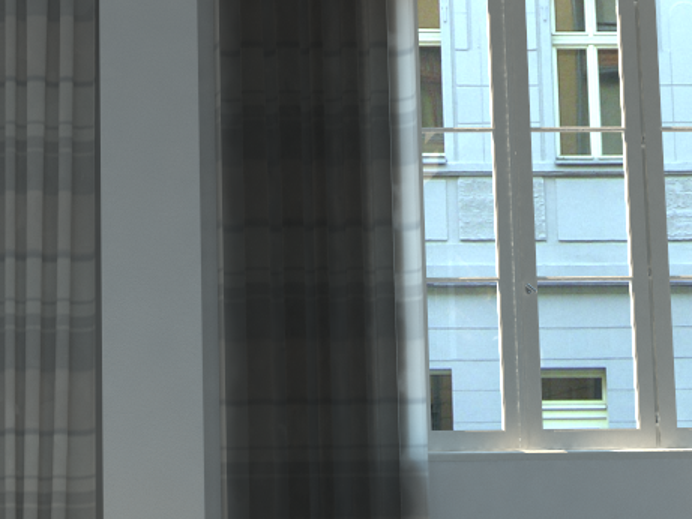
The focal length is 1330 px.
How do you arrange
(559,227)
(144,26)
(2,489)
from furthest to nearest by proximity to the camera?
(559,227) > (144,26) > (2,489)

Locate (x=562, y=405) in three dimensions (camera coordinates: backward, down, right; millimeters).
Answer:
(-5348, 578, 842)

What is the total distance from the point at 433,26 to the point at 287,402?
1.67 meters

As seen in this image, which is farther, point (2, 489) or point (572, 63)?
point (572, 63)

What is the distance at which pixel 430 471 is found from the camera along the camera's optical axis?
512 centimetres

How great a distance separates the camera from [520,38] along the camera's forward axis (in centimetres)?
556

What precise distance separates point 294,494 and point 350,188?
1.17m

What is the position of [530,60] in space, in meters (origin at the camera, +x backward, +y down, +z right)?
(-5.56, -0.80, 0.73)

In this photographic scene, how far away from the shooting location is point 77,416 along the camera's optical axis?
488 cm

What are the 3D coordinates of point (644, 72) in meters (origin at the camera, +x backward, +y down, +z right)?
(-5.62, -0.75, 1.19)

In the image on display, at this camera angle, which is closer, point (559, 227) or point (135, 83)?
point (135, 83)

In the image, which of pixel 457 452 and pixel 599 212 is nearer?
pixel 457 452

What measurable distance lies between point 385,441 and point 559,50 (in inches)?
70.1

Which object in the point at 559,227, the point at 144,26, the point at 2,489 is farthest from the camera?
the point at 559,227

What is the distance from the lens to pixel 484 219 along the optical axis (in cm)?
542

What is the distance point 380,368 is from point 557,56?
4.99 ft

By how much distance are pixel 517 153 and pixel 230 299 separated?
131cm

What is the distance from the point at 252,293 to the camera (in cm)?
498

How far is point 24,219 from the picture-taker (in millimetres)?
4972

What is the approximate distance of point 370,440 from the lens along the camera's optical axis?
5082 millimetres

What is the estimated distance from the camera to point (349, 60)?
5187 millimetres

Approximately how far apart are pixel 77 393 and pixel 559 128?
2.20 metres

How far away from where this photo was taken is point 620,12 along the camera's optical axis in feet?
18.5
